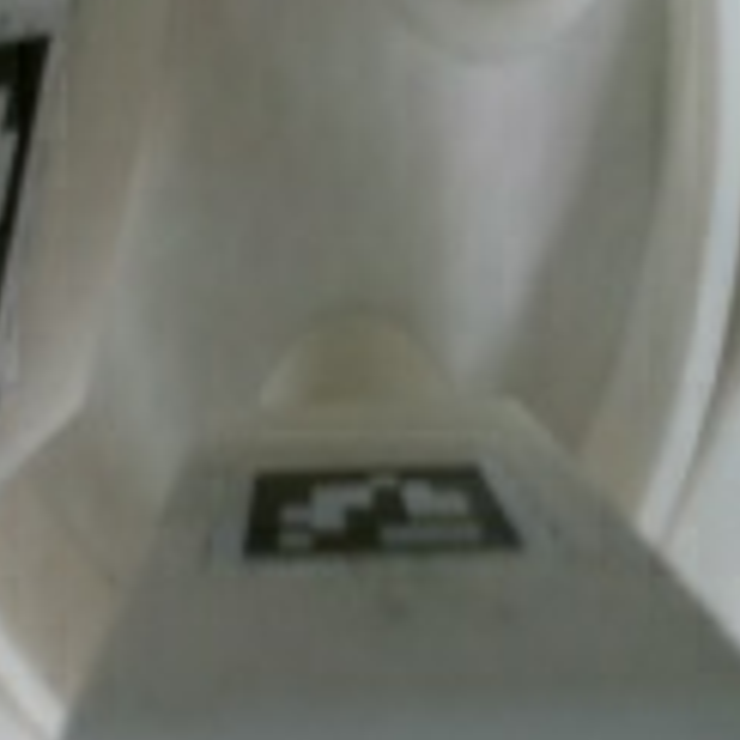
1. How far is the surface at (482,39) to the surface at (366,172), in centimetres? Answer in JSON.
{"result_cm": 2.6}
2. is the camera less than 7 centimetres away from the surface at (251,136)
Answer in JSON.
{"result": false}
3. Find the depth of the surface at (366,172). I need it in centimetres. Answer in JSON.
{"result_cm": 12.6}
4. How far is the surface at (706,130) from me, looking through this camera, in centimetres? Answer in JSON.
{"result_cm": 10.7}
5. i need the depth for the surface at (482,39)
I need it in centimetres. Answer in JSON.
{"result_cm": 10.4}
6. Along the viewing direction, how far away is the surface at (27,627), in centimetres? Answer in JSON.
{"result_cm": 11.8}
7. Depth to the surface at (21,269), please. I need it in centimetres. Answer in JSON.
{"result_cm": 8.7}
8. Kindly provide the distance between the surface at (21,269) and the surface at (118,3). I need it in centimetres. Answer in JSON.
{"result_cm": 1.8}
